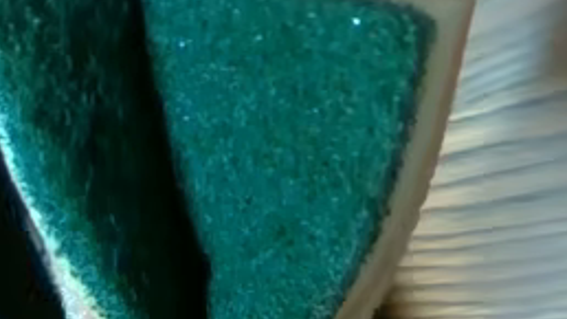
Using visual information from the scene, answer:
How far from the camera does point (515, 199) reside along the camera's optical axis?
0.23m

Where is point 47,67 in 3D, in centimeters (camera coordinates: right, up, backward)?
(-2.9, 1.1, -8.3)

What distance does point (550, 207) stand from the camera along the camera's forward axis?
226 millimetres

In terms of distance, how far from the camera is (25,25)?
0.272ft

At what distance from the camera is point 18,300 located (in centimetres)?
33.6

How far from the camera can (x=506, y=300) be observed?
0.24 metres

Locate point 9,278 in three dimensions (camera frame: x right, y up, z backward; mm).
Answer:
(-133, -58, -336)

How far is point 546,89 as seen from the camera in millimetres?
216

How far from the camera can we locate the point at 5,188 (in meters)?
0.34

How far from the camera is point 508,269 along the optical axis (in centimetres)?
23.9

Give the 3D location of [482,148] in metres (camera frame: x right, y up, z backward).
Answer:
(0.061, 0.004, -0.231)

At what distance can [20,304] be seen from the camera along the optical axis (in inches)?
13.27
